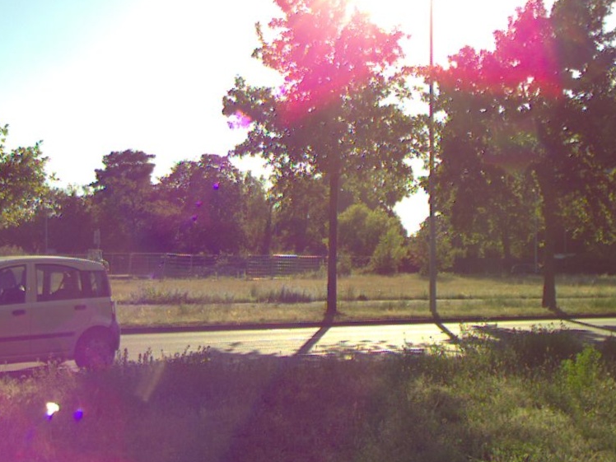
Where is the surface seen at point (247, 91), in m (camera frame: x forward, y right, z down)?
(23.26, -1.76, -3.85)

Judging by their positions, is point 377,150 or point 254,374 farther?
point 377,150

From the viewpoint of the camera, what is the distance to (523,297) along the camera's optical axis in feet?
108

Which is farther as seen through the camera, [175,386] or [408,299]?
[408,299]

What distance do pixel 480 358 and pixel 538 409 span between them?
1.82 m

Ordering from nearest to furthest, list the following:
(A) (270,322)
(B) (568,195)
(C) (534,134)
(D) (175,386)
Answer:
(D) (175,386) < (A) (270,322) < (C) (534,134) < (B) (568,195)

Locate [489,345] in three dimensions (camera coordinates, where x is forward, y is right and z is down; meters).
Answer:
(10.87, 2.25, 1.41)

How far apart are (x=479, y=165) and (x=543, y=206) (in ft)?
10.0

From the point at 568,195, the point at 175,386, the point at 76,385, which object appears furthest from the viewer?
the point at 568,195

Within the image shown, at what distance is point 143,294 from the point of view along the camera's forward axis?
10.9 meters

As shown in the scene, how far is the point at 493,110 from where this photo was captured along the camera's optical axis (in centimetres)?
3063

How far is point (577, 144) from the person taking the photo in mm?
27360

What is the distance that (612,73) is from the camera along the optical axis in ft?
95.2

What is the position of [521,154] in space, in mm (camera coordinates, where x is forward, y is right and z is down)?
(28560, 6905, -2434)

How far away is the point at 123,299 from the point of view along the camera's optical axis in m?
10.7

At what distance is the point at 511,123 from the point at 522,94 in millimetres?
1467

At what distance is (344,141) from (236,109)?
3569mm

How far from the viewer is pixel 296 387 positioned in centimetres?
757

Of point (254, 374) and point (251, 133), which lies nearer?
point (254, 374)

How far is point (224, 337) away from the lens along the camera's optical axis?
15822 mm

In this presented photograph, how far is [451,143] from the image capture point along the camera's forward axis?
2773 cm

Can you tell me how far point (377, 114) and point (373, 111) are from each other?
7.0 inches

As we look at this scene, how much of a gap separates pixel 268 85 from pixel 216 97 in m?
1.50
